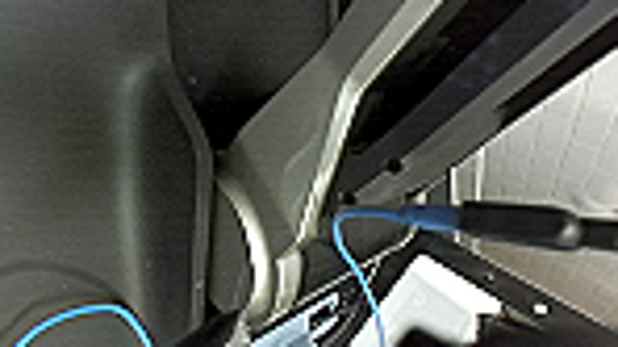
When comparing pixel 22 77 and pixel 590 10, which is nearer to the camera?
pixel 590 10

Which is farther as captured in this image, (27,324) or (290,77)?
(290,77)

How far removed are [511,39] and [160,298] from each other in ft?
0.85

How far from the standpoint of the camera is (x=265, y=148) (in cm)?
21.3

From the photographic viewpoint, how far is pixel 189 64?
0.27 metres

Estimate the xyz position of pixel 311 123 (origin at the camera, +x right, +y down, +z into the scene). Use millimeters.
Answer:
(1, -26, 193)

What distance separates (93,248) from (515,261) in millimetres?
1918

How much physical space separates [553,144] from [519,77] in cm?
118.3

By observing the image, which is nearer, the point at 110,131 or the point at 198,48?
the point at 110,131

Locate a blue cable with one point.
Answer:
[361,282]

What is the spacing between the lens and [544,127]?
112.2cm

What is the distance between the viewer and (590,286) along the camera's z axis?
1528mm

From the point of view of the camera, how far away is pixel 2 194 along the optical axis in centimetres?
18.5

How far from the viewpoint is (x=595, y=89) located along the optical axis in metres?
0.94

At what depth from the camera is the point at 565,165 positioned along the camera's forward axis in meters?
1.17

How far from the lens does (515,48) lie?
0.460ft

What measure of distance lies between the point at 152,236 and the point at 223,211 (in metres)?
0.06

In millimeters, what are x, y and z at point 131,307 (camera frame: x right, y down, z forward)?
(-126, 95, 256)
